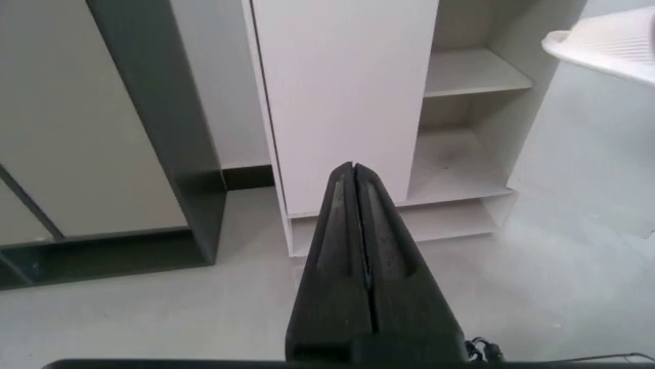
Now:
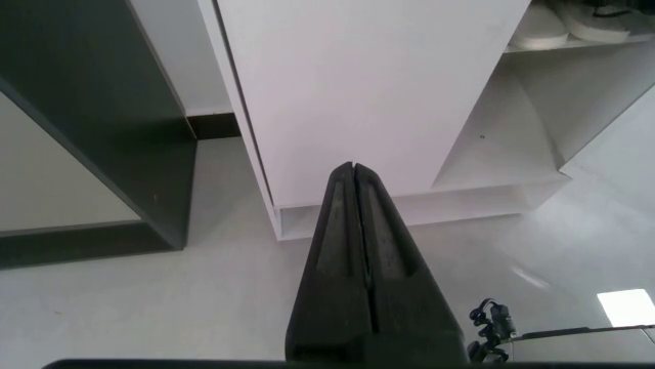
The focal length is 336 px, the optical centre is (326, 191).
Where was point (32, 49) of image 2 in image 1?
[151, 94]
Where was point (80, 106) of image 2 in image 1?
[166, 132]
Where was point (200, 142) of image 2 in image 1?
[229, 193]
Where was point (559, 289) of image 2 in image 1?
[531, 290]
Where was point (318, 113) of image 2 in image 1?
[317, 128]
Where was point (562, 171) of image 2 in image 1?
[508, 186]
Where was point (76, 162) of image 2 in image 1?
[158, 166]
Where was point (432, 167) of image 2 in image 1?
[403, 179]
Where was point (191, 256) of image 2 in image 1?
[219, 272]
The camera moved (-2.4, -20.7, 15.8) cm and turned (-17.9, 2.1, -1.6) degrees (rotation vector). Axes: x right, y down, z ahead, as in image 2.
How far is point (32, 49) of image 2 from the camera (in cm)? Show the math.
Match in image 1: (151, 94)
Lens distortion: small
With the camera's turn undone = (151, 94) rotated by (17.9, -2.1, 1.6) degrees = (109, -46)
Disparity in y = -46 - 49 = -95 px
Pixels from centre = -46 - 191 = -237 px
Depth = (focal length · move down - pixels from centre · move ahead) / disparity = (336 · (-20.7) - (-237) · 15.8) / (-95) = (-6955.2 - (-3744.6)) / (-95) = -3210.6 / (-95) = 33.8 cm
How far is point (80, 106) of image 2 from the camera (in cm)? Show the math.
Match in image 1: (166, 132)
Lens distortion: small
With the camera's turn undone = (166, 132) rotated by (17.9, -2.1, 1.6) degrees = (134, 5)
Disparity in y = 5 - 106 = -101 px
Pixels from centre = 5 - 191 = -186 px
Depth = (focal length · move down - pixels from centre · move ahead) / disparity = (336 · (-20.7) - (-186) · 15.8) / (-101) = (-6955.2 - (-2938.8)) / (-101) = -4016.4 / (-101) = 39.8 cm
